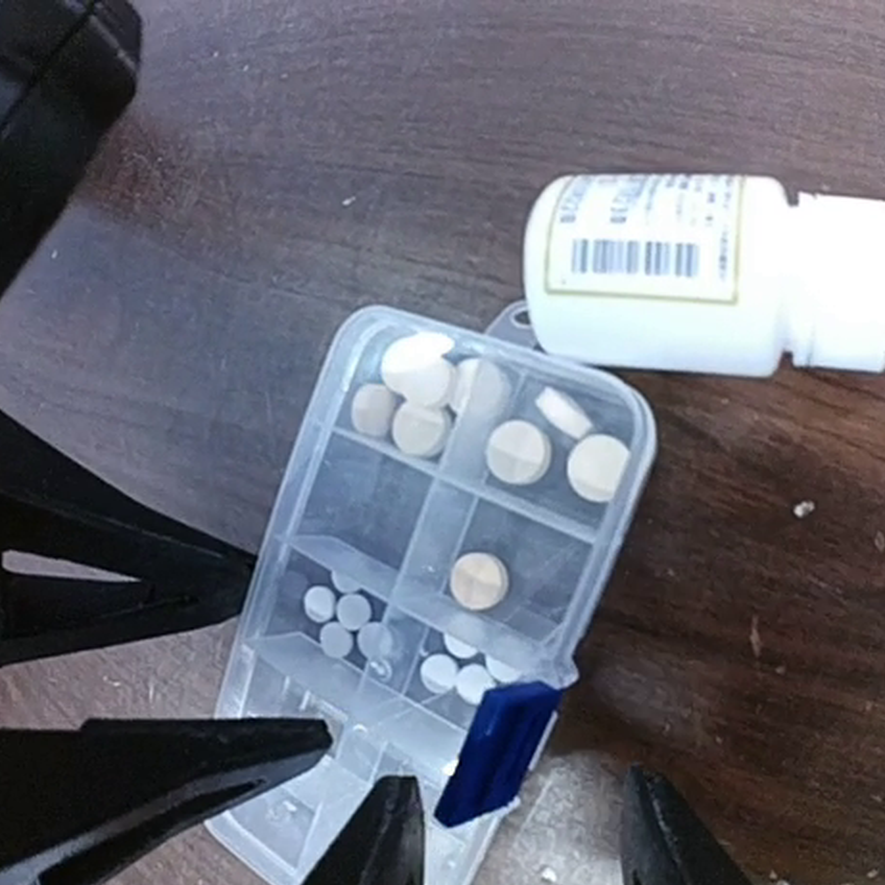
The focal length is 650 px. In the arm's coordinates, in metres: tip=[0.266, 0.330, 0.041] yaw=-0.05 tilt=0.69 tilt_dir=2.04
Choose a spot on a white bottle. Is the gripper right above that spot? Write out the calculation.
White bottle: pixel (674, 273)
Going straight down, the gripper lands at: (577, 755)
Error right in the image ≈ 0.028 m
Error up in the image ≈ 0.080 m
Image right, in the arm's axes = (cos(yaw), sin(yaw)) = (cos(-0.05), sin(-0.05)) = (0.999, -0.050)
Image up, in the arm's axes = (-sin(yaw), cos(yaw)) = (0.050, 0.999)
Move = error right · image right + error up · image up = 0.028 · (0.999, -0.050) + 0.080 · (0.050, 0.999) = (0.032, 0.079) m
Goal = tip + move = (0.266, 0.330) + (0.032, 0.079) = (0.298, 0.409) m
Distance to move = √(0.032² + 0.079²) = 0.085 m
Lined up (within 0.02 m)? 0.085 ≥ 0.02, so no
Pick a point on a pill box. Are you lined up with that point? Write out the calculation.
Pill box: pixel (375, 519)
Going straight down, the gripper lands at: (577, 755)
Error right in the image ≈ -0.039 m
Error up in the image ≈ 0.048 m
Image right, in the arm's axes = (cos(yaw), sin(yaw)) = (cos(-0.05), sin(-0.05)) = (0.999, -0.050)
Image up, in the arm's axes = (-sin(yaw), cos(yaw)) = (0.050, 0.999)
Move = error right · image right + error up · image up = -0.039 · (0.999, -0.050) + 0.048 · (0.050, 0.999) = (-0.037, 0.050) m
Goal = tip + move = (0.266, 0.330) + (-0.037, 0.050) = (0.229, 0.380) m
Distance to move = √((-0.037)² + 0.050²) = 0.062 m
Lined up (within 0.02 m)? 0.062 ≥ 0.02, so no
